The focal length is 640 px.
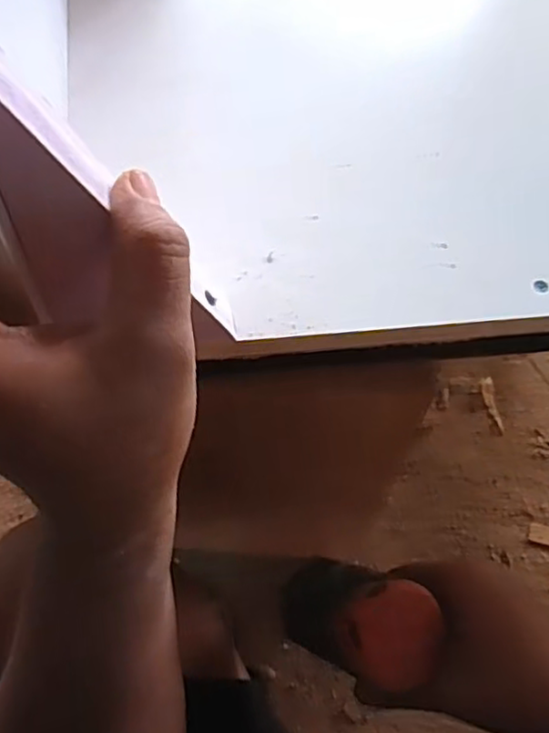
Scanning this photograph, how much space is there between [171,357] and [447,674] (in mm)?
254

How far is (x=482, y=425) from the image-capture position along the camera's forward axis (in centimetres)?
93.4

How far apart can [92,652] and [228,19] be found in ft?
1.267

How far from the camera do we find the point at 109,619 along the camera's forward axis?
25.0cm

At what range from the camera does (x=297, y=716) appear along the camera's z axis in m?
0.777

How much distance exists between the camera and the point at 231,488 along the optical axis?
79.4cm

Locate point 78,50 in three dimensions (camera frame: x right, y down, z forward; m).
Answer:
(-0.117, -0.188, 0.381)

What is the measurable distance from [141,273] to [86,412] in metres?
0.049

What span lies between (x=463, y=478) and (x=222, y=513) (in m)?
0.349

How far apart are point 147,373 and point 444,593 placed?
24.0cm

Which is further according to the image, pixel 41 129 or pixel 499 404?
pixel 499 404

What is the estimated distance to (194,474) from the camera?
77.9cm

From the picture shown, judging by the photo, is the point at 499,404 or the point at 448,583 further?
the point at 499,404

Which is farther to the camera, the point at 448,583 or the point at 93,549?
the point at 448,583

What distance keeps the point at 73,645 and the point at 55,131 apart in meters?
0.194

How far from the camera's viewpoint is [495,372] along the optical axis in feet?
3.152

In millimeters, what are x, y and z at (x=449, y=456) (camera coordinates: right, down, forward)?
(246, 127, 916)

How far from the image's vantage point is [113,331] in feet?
0.692

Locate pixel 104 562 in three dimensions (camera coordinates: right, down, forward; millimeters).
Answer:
(-64, 74, 241)

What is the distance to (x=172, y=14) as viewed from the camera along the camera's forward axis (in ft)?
1.364

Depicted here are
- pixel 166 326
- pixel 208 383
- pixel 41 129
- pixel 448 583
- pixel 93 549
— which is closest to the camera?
pixel 41 129

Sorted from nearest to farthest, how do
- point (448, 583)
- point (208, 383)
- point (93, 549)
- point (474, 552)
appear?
1. point (93, 549)
2. point (448, 583)
3. point (208, 383)
4. point (474, 552)

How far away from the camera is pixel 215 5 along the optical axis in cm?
42.6
